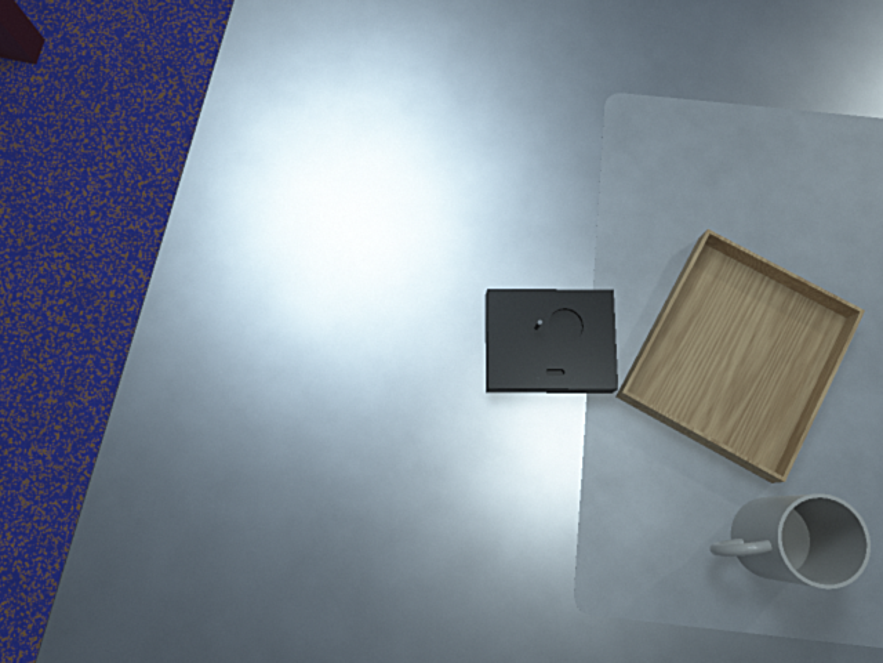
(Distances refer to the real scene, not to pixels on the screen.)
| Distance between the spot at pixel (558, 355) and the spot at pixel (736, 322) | 18.3 cm |
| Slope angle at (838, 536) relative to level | 90° |
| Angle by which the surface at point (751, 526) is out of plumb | 0° |
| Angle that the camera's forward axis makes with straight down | 13° |
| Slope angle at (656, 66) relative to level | 0° |
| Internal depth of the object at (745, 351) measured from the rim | 2.6 cm |
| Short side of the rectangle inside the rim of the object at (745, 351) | 15.6 cm |
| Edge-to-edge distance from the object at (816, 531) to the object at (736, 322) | 1.3 cm |
